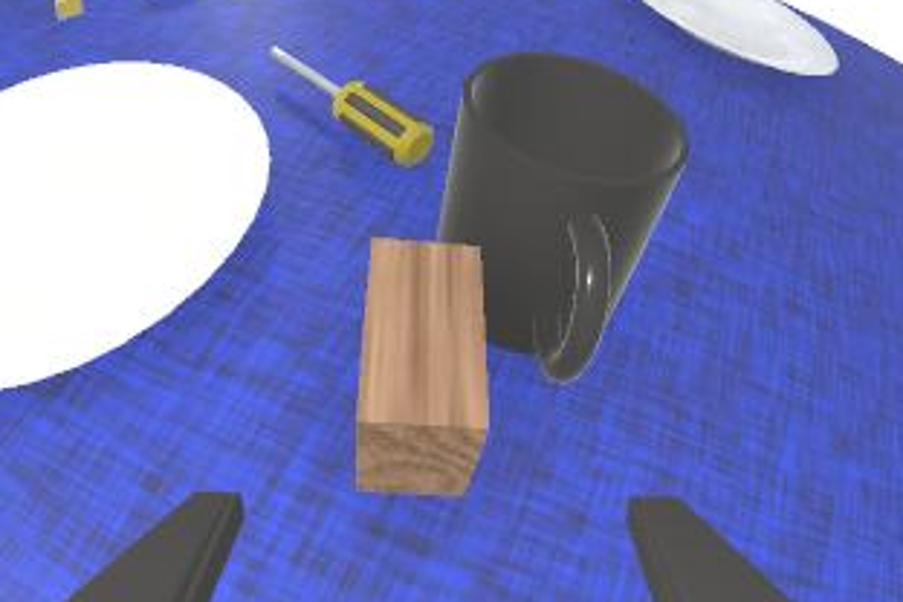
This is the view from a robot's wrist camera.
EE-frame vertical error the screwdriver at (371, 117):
Up: 1.8 in
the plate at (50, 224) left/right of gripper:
Left
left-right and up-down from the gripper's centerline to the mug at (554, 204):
Right: 1.3 in, up: 1.1 in
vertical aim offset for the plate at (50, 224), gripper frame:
Up: 0.6 in
